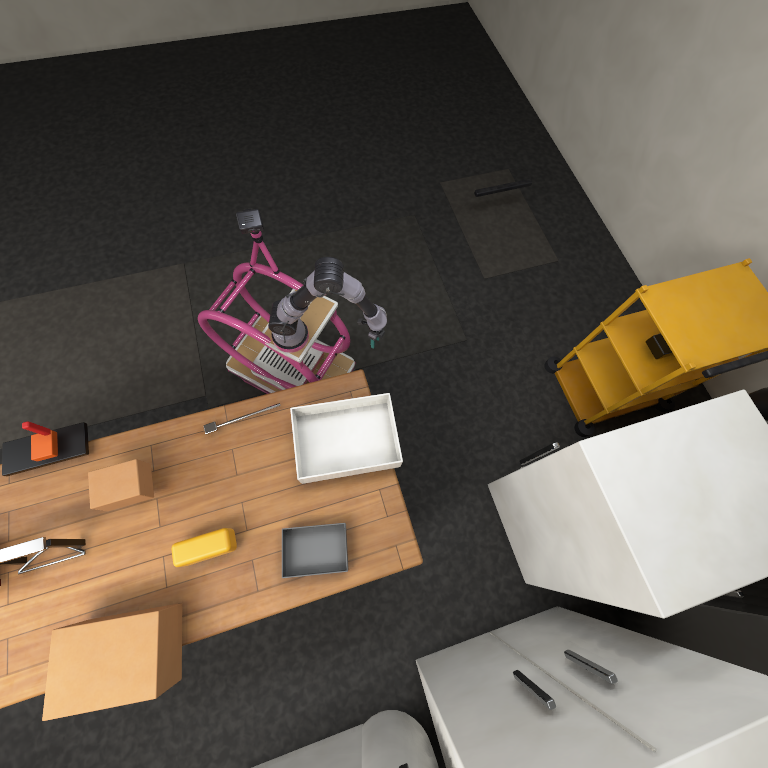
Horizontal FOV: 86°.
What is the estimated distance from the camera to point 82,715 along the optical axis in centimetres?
227.8

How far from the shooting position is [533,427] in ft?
9.842

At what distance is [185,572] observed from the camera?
5.895 ft

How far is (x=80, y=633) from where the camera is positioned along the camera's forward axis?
1.512 m

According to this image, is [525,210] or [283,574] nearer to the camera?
[283,574]

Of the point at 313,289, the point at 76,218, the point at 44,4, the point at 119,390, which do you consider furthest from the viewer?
the point at 44,4

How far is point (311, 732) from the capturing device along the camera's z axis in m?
2.297

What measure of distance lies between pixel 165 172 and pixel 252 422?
9.806 ft

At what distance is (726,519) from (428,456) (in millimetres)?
1662

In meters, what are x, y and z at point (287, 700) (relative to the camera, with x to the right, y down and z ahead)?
(-0.551, 1.809, 2.345)

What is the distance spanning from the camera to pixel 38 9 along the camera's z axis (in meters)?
3.853

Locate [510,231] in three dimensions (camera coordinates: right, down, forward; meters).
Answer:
(1.119, -1.349, 3.630)

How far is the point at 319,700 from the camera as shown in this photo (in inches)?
92.58

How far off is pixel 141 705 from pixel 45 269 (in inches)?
125.94

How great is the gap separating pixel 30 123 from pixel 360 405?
175.78 inches

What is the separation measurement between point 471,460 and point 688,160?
2571 millimetres

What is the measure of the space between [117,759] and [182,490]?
163.6 cm

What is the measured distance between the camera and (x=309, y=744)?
7.472 ft

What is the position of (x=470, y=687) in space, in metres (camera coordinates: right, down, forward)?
(0.384, 1.346, 1.820)

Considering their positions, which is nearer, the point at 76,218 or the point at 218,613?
the point at 218,613

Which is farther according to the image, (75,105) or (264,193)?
(75,105)

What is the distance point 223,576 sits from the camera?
1798 mm

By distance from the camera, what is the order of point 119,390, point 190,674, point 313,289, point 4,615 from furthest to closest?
point 119,390 > point 190,674 > point 4,615 > point 313,289
